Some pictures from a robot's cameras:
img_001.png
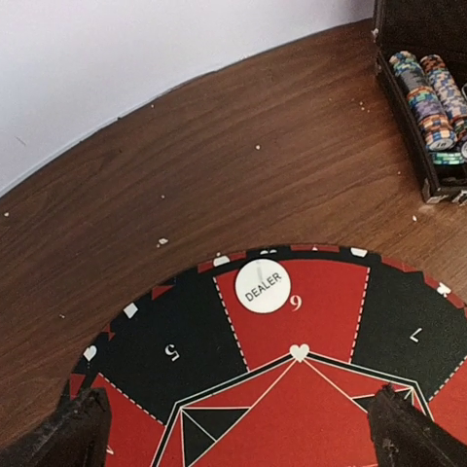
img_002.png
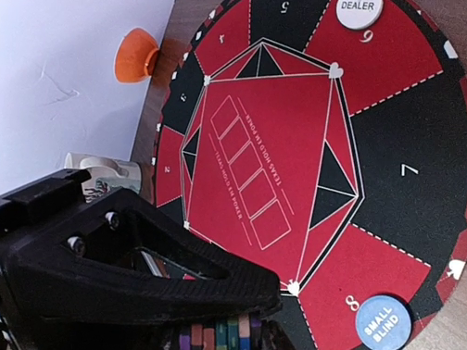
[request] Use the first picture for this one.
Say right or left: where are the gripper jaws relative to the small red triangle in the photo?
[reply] Right.
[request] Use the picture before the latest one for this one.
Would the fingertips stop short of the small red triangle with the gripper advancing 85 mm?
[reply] Yes.
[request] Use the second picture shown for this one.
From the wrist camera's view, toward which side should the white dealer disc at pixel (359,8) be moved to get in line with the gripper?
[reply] Left.
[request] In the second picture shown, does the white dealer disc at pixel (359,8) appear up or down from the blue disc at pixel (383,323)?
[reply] Up.
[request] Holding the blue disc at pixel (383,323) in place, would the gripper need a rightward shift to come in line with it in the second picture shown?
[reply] Yes.
